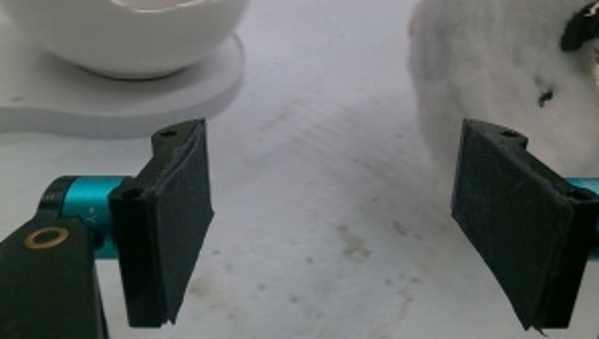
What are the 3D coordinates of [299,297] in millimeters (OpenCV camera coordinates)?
(0, 53, 186)

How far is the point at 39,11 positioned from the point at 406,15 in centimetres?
37.8

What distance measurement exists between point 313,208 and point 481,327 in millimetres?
93

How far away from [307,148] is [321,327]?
4.41 inches

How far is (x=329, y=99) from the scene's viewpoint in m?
0.306

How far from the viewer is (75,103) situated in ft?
0.724

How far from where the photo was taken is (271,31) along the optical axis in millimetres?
365

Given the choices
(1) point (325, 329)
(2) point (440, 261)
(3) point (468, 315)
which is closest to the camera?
(1) point (325, 329)

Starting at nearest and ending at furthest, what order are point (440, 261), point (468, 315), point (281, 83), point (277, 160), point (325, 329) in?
point (325, 329)
point (468, 315)
point (440, 261)
point (277, 160)
point (281, 83)

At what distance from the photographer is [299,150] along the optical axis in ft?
0.846

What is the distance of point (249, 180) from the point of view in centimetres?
23.0

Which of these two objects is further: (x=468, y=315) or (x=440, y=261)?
(x=440, y=261)

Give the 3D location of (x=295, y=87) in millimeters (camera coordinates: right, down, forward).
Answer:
(-3, -58, 308)

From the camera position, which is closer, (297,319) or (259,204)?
(297,319)

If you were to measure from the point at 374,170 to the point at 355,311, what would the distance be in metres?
0.096

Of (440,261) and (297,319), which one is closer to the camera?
(297,319)

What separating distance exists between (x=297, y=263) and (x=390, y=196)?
0.075m

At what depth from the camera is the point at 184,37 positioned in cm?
21.6

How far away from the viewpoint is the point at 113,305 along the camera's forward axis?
0.541ft

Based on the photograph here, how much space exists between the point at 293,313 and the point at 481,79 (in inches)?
5.23

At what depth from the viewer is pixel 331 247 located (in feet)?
0.690

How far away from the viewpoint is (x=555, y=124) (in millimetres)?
220

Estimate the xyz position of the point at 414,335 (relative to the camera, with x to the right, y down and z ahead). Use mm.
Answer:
(48, 69, 186)
